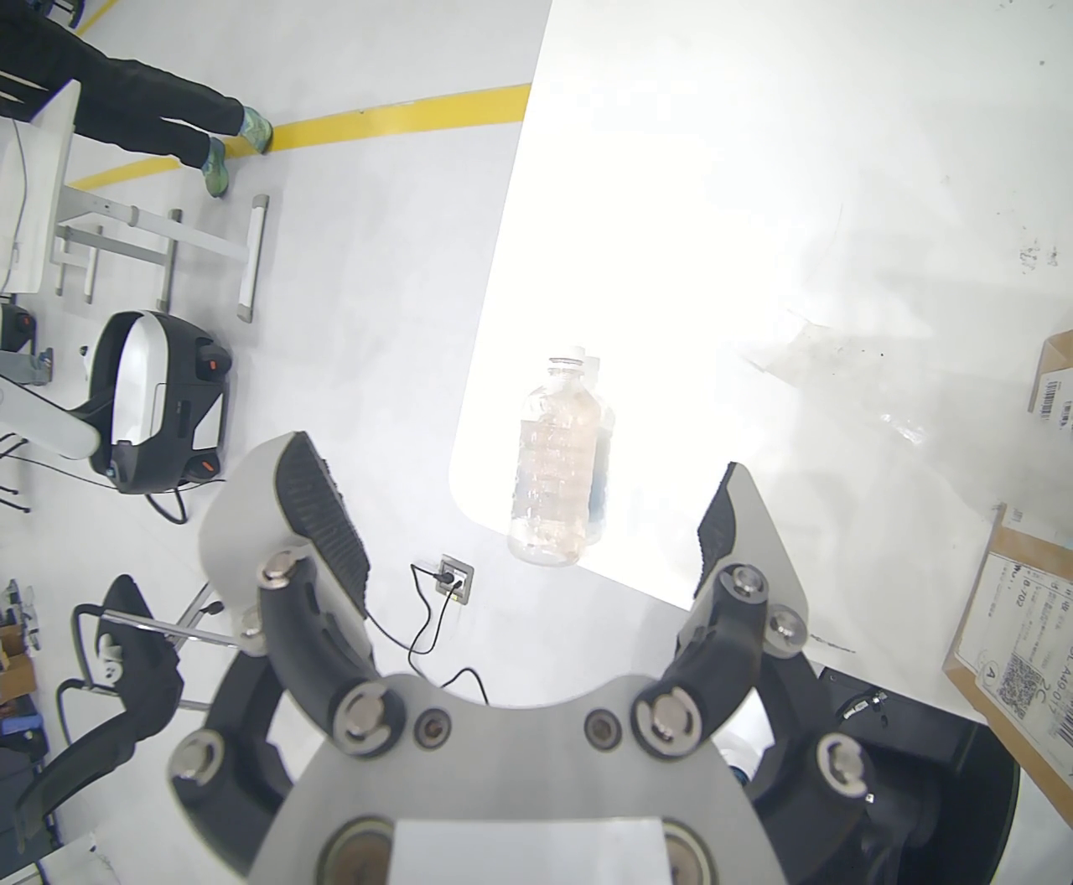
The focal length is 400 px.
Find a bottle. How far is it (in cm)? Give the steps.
Pixel: (560, 413)
Endpoints: (544, 564), (568, 348)
Size in pixels = √((568 − 544)² + (564 − 348)²) = 217 px
True size ≈ 18.8 cm
Depth = focal length × true size / size in pixels = 400 × 18.8 / 217 = 34.7 cm
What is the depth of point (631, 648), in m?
0.969
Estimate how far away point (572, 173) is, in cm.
35.6
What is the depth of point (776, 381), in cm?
29.8
